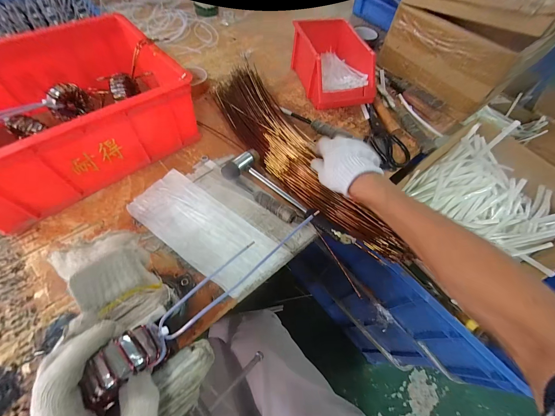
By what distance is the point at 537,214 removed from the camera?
1.861ft

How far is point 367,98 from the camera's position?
24.01 inches

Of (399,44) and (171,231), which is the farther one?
(399,44)

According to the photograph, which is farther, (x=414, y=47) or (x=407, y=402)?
(x=407, y=402)

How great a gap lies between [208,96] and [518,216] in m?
0.821

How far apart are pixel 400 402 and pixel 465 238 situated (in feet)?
3.568

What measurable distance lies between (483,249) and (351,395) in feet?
3.422

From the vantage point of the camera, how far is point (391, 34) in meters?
0.651

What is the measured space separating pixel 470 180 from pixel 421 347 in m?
0.446

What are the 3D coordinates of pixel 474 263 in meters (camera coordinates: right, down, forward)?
(0.209, 0.059, 0.260)

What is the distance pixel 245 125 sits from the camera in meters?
0.565

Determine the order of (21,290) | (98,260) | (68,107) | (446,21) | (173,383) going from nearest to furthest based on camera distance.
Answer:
(173,383), (98,260), (21,290), (68,107), (446,21)

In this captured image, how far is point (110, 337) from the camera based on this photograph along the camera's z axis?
20.4cm

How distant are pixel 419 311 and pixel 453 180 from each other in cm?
34.2

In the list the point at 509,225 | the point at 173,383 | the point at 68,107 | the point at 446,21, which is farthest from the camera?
the point at 509,225

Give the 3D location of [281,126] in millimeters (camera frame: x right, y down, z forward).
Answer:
(8, -179, 533)

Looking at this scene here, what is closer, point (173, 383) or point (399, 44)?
point (173, 383)

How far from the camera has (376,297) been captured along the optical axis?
68.4cm

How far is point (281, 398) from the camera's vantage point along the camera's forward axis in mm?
414

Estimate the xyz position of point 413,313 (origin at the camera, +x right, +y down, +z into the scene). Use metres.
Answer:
(0.325, 0.252, 0.586)

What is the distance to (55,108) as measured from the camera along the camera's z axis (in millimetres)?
448

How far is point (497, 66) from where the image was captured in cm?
51.9

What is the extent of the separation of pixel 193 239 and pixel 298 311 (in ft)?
2.988
